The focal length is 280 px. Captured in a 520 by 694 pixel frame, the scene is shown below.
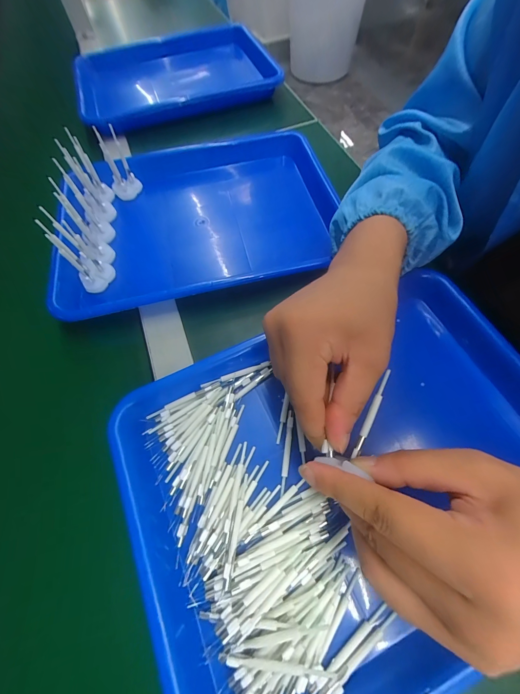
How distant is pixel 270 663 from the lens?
6.73 inches

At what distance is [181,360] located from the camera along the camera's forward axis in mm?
288

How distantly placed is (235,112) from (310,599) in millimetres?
636

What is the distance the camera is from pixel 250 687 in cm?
17.1

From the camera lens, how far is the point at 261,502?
8.52 inches

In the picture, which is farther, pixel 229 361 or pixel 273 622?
pixel 229 361

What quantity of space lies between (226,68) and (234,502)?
77.5 centimetres

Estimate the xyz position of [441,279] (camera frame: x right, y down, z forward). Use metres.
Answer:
(0.172, -0.064, 0.269)

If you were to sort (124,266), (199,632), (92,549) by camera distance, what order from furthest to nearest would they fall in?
(92,549) > (124,266) > (199,632)

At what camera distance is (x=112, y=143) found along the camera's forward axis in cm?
44.5

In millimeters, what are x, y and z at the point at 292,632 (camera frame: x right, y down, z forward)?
(20, 176, 176)

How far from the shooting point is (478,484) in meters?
0.142

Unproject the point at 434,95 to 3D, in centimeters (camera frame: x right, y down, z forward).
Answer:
(16.1, -23.1, 26.1)

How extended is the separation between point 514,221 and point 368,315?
0.508 ft

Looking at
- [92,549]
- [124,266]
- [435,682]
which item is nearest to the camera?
[435,682]

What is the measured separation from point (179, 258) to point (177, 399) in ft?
0.574

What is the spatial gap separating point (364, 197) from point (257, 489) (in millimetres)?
260

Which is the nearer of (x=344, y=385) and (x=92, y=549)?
(x=344, y=385)

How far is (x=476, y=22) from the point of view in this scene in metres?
0.225

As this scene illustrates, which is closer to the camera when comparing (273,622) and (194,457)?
(273,622)

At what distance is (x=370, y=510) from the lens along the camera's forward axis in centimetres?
13.9

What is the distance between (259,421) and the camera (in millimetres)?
248

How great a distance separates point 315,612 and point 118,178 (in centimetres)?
47.5
